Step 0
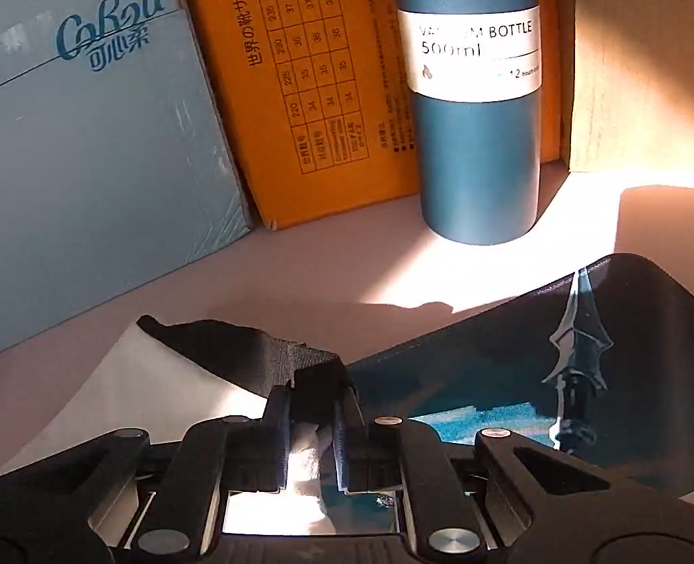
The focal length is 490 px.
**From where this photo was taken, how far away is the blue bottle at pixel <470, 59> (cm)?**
18.3 cm

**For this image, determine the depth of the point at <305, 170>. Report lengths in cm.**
26.4 cm

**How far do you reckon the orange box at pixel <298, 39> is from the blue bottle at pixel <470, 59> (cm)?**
8.9 cm

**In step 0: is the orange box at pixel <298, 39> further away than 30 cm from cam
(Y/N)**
N

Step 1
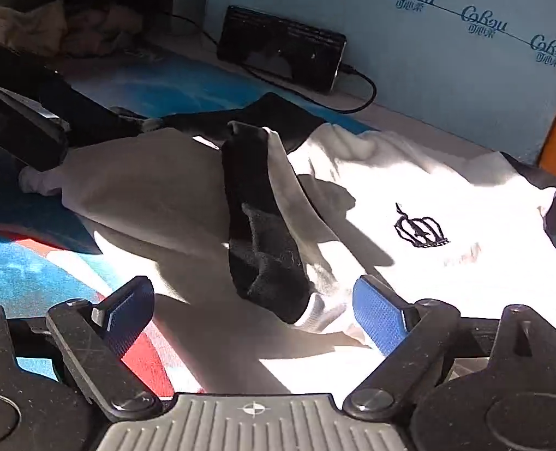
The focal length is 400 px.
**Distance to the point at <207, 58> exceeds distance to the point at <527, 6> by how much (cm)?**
15.2 cm

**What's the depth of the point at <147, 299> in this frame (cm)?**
11.2 cm

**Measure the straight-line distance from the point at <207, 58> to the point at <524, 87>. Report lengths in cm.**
39.9 cm

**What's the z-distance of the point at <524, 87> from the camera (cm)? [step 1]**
38.6 cm

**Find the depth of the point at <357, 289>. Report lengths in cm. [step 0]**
22.6 cm

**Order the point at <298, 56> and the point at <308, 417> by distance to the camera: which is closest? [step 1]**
the point at <308, 417>

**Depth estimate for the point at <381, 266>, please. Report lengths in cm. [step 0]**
23.6 cm

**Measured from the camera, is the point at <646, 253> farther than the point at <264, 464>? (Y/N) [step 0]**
Y

